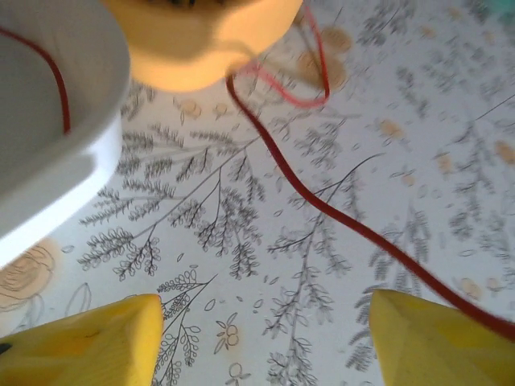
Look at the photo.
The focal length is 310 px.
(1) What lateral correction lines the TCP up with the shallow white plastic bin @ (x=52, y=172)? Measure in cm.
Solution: 6.6 left
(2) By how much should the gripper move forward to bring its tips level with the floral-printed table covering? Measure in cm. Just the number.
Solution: 5.4
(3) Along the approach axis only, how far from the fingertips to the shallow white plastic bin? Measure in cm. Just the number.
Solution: 2.0
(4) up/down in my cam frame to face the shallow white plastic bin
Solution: up
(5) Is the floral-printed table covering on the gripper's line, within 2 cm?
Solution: No.
